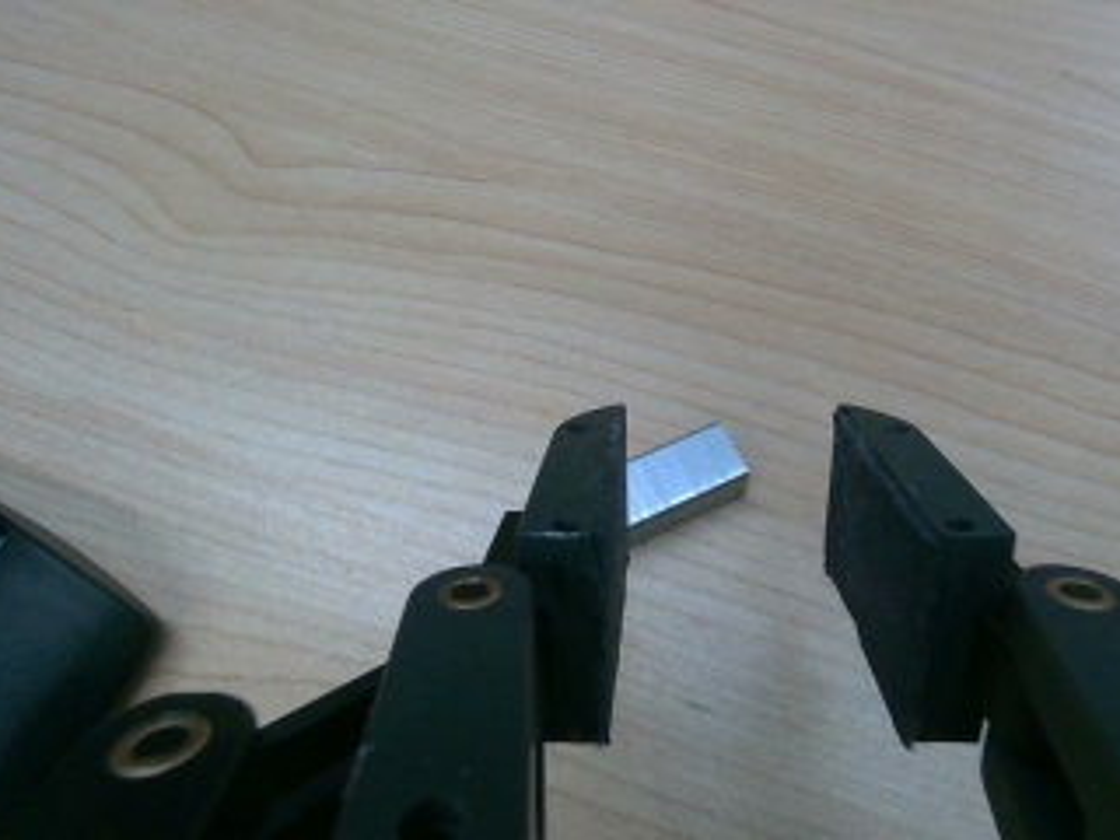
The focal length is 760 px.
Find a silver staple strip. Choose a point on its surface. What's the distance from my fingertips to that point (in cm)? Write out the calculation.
Where the fingertips would meet: at (727, 463), depth ≈ 11.2 cm
Silver staple strip: at (687, 477), depth ≈ 14.1 cm
Forward = object depth - fingertip depth = 14.1 - 11.2 = 2.9 cm
Right of the fingertips ≈ -0.5 cm
Down from the fingertips ≈ 0.4 cm
Total distance = √(forward² + right² + down²) = √(2.9² + (-0.5)² + 0.4²) = 3.0 cm
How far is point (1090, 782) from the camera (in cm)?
5.2
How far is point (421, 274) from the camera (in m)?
0.177
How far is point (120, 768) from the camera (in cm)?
5.2
